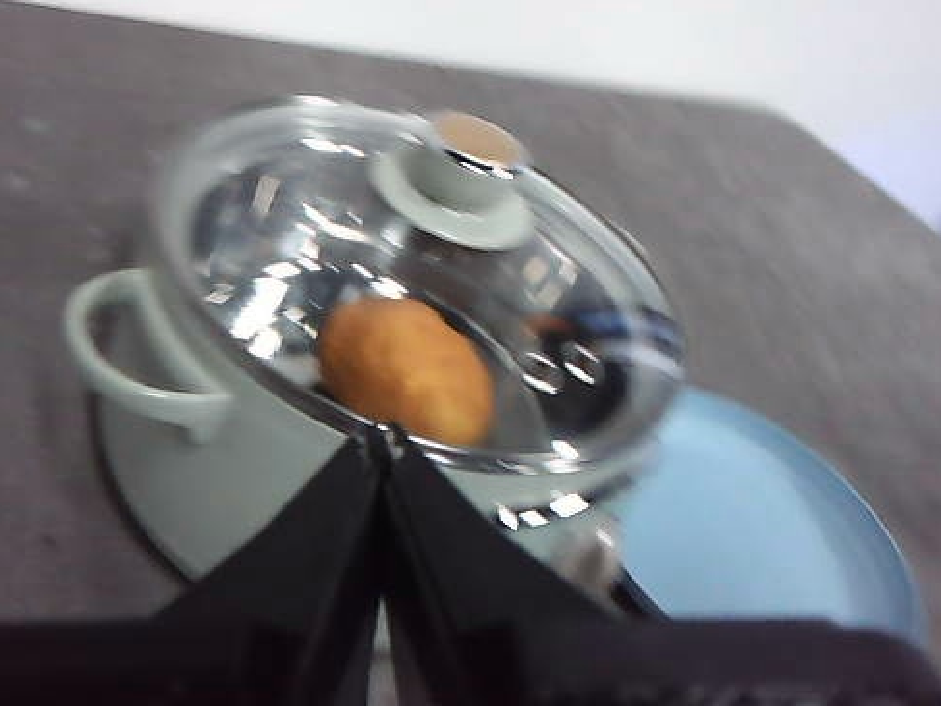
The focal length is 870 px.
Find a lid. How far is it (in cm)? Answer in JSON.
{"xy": [307, 205], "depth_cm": 44.4}
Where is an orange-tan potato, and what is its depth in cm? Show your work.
Position in the image: (396, 365)
Endpoints: (320, 334), (493, 394)
Size in pixels = sqrt((493 - 320)**2 + (394 - 334)**2) = 183 px
Real size ~ 8.6 cm
Depth = focal length * real size / size in pixels = 870 * 8.6 / 183 = 40.9 cm
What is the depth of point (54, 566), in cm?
36.6
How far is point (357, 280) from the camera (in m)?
0.456
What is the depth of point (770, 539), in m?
0.501
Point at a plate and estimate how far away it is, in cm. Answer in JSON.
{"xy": [743, 525], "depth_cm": 50.3}
